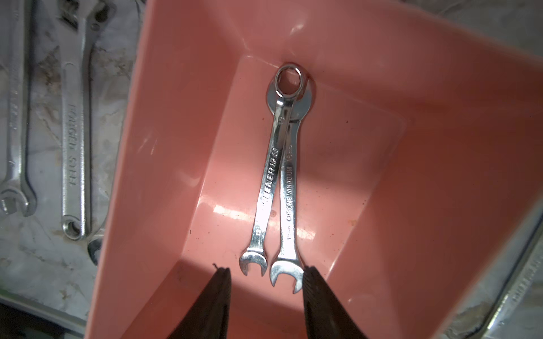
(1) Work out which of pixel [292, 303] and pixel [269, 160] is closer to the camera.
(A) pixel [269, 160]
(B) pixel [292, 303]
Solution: (A) pixel [269, 160]
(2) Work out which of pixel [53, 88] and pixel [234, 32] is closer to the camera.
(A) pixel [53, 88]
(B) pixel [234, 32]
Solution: (B) pixel [234, 32]
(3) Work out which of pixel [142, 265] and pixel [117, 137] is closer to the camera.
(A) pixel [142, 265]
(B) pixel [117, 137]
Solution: (A) pixel [142, 265]
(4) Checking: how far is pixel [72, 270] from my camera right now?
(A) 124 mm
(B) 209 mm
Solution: (B) 209 mm
